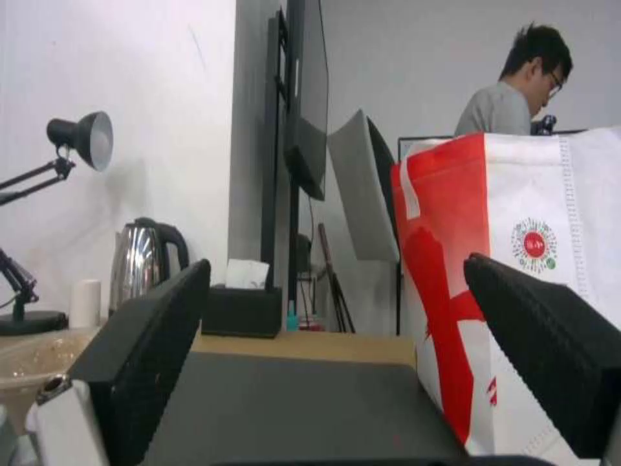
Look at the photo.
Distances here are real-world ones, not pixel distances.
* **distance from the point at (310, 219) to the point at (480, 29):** 2303 millimeters.
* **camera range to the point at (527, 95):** 1342 millimeters.
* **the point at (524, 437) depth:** 322 millimeters.
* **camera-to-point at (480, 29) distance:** 3236 millimeters.
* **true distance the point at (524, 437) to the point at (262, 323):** 637 millimeters.
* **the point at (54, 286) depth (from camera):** 1047 millimeters.
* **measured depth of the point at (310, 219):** 3393 millimeters.
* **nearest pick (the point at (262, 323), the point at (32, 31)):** The point at (262, 323).
